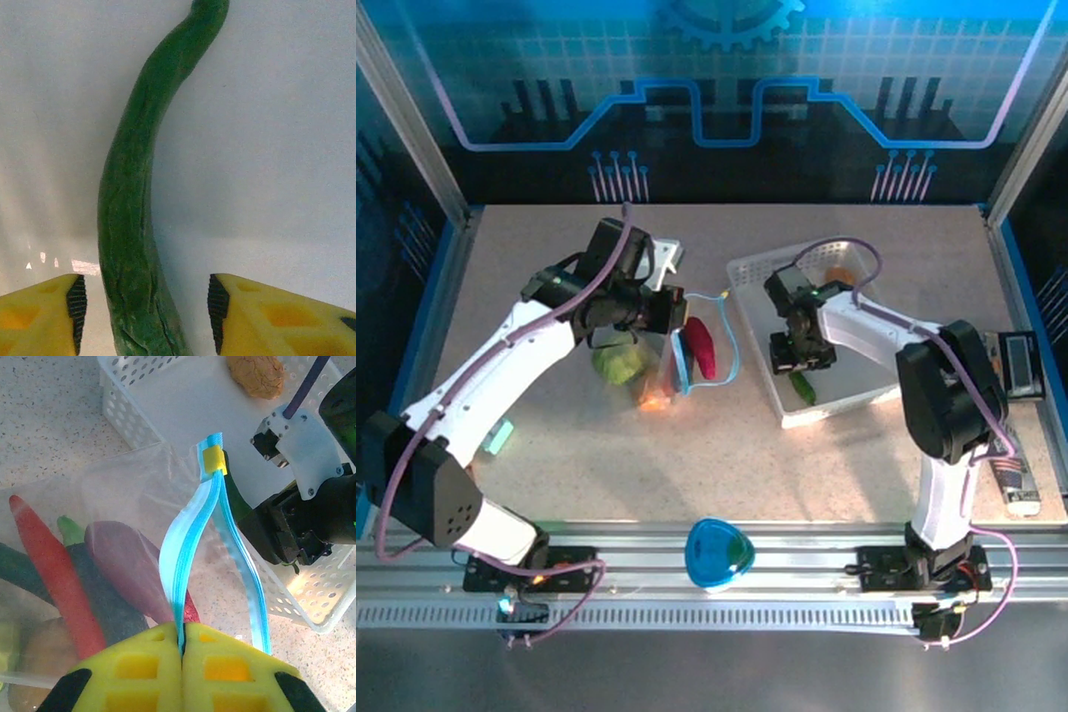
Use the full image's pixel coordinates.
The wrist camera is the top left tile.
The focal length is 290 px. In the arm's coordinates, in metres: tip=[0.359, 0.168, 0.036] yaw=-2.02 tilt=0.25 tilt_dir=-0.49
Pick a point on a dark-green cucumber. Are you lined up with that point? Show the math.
Dark-green cucumber: at (135, 201)
Where the gripper would land: (147, 288)
Error right in the image ~ -0.004 m
Error up in the image ~ 0.028 m
Image right, in the arm's axes = (cos(yaw), sin(yaw)) = (cos(-2.02), sin(-2.02)) = (-0.434, -0.901)
Image up, in the arm's axes = (-sin(yaw), cos(yaw)) = (0.901, -0.434)
Move = error right * image right + error up * image up = -0.004 * (-0.434, -0.901) + 0.028 * (0.901, -0.434) = (0.027, -0.009) m
New position = tip + move = (0.359, 0.168) + (0.027, -0.009) = (0.386, 0.159) m
Distance to move = sqrt(0.027**2 + (-0.009)**2) = 0.028 m
Lined up (within 0.02 m)? 0.028 >= 0.02, so no
